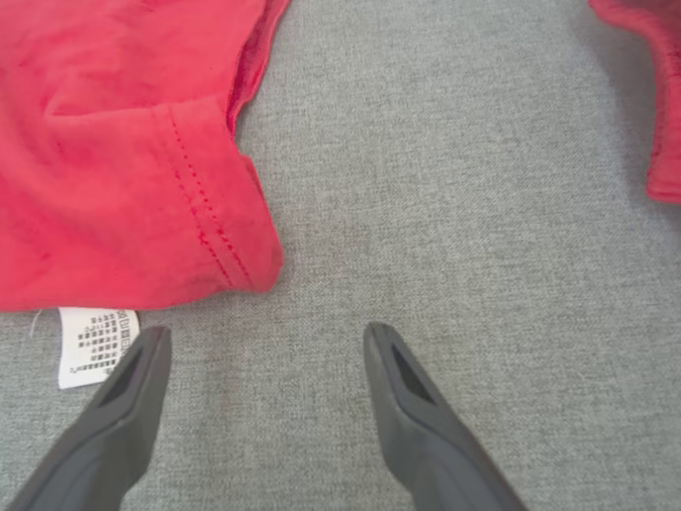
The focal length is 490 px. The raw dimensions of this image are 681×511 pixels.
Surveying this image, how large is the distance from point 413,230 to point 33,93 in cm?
16.7

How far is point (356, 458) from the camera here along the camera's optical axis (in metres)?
0.122

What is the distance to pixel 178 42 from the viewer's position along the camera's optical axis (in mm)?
215

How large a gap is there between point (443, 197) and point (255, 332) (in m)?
0.074

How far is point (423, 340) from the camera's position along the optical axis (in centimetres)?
13.8

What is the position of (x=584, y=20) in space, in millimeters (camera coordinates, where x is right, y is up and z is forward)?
(93, 89, 206)

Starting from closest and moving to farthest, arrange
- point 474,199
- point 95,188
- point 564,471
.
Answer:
point 564,471
point 95,188
point 474,199

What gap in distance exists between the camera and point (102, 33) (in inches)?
8.22

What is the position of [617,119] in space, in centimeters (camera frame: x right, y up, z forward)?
(9.1, 4.4, 17.6)

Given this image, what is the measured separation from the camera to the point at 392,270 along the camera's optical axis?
15.0 cm

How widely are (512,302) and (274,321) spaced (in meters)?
0.069

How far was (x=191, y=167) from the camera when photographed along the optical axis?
0.415 ft

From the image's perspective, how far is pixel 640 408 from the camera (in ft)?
0.414

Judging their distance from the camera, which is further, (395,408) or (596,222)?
(596,222)

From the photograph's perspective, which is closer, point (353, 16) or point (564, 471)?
point (564, 471)

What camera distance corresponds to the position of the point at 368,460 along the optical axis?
122 millimetres

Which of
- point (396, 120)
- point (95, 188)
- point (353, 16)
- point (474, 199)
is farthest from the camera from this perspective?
point (353, 16)

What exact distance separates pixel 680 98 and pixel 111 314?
0.174 meters

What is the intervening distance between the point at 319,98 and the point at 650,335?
0.135 meters

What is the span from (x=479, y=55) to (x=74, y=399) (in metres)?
0.188

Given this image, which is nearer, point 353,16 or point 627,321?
point 627,321

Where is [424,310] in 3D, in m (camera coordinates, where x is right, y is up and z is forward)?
(0.024, -0.016, 0.143)

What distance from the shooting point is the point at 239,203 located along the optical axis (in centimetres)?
12.5
